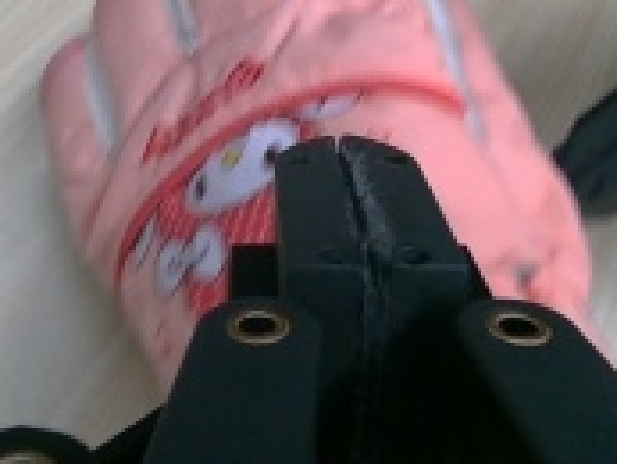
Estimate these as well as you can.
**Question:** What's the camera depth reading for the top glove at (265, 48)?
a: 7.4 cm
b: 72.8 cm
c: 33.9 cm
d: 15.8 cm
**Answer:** d

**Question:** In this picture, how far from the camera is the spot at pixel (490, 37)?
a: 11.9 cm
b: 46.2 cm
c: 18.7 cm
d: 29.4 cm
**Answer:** d

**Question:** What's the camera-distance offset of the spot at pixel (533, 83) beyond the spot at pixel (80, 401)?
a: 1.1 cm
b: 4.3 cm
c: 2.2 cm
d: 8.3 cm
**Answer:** d

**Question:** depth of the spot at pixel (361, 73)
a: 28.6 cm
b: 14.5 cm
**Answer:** b

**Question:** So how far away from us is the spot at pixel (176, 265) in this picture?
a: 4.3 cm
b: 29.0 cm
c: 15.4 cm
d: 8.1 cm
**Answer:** c

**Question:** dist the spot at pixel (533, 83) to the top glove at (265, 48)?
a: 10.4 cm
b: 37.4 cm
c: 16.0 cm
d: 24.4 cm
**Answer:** c

